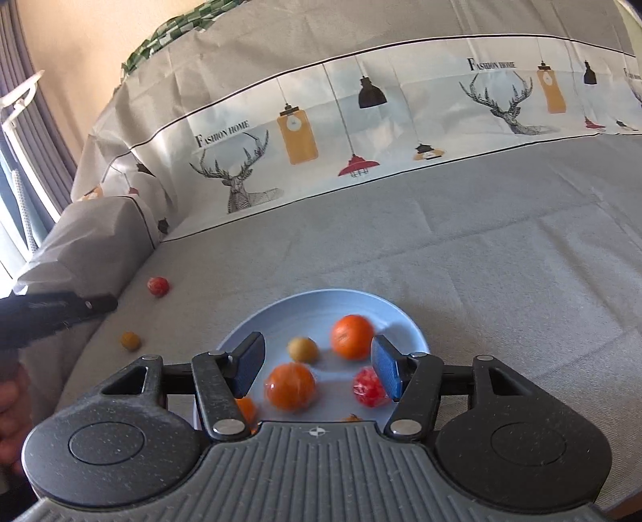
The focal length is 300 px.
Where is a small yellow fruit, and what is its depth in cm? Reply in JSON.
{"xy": [301, 348], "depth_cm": 25.5}
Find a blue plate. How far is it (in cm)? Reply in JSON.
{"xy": [311, 314], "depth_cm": 29.5}
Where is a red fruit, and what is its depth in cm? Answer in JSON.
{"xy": [368, 390], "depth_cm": 20.1}
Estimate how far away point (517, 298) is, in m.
0.24
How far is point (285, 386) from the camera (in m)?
0.21
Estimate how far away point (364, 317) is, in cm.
27.0
